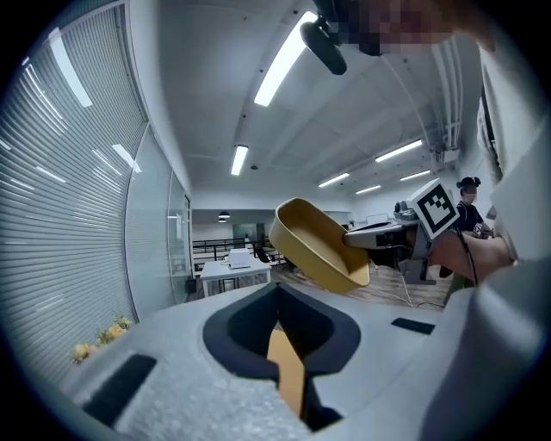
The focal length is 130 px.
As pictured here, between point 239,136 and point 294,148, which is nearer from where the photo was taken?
point 239,136

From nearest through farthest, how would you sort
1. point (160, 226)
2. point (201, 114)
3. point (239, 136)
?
point (160, 226) < point (201, 114) < point (239, 136)

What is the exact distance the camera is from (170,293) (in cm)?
145.1

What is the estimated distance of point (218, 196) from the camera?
13.760 feet

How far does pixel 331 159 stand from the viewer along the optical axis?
13.766ft

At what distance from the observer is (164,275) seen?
1346 millimetres

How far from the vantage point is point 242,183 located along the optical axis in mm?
4562

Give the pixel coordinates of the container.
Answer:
(318,245)

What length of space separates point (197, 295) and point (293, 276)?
8.041 ft

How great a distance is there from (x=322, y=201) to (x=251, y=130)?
4.420 m

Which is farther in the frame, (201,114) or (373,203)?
(373,203)

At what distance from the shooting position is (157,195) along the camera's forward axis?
50.17 inches

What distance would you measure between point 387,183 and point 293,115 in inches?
219.38

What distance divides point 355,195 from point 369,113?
4.627m

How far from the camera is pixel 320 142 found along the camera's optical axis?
3.342 metres

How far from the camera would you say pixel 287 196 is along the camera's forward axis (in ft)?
17.218

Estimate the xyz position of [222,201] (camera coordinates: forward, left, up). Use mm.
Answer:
(4243, 1814, 633)

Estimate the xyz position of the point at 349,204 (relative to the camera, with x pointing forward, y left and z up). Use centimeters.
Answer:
(669.6, -412.7, 84.2)
